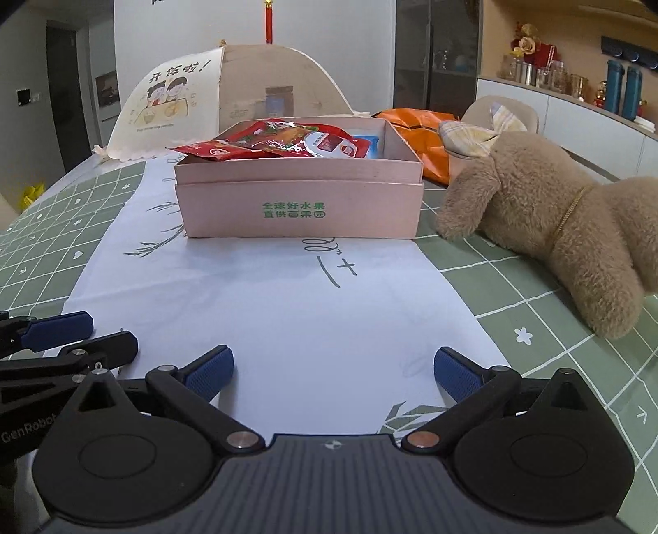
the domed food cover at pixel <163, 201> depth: Not found.
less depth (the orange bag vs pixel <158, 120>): The orange bag.
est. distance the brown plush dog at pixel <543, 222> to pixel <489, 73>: 136.4 cm.
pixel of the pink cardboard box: <300, 206>
